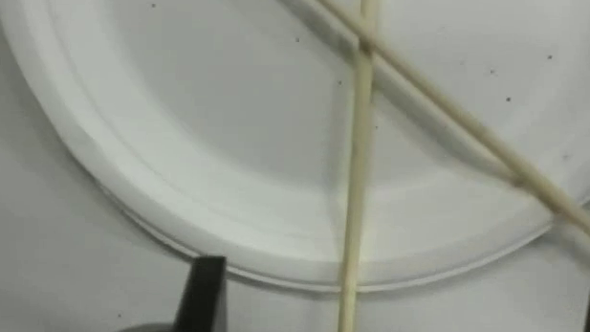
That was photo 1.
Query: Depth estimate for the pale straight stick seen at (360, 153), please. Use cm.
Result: 24.8
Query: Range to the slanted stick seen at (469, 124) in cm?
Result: 24.2
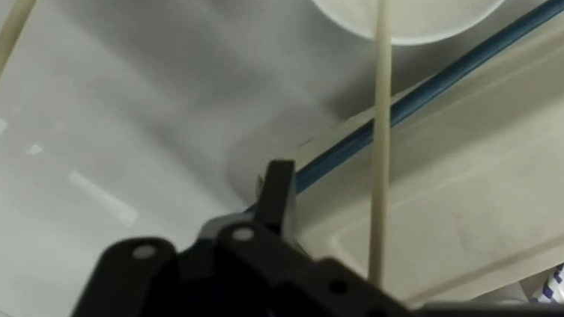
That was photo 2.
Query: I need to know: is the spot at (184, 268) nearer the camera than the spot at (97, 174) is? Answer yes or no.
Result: Yes
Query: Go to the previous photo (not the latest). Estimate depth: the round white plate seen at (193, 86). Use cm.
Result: 25.2
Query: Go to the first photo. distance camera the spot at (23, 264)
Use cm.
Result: 28.1
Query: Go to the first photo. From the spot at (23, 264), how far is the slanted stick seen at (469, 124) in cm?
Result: 18.3
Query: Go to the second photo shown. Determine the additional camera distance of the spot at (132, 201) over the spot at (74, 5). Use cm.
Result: 8.0
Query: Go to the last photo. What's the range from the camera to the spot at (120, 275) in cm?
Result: 10.5
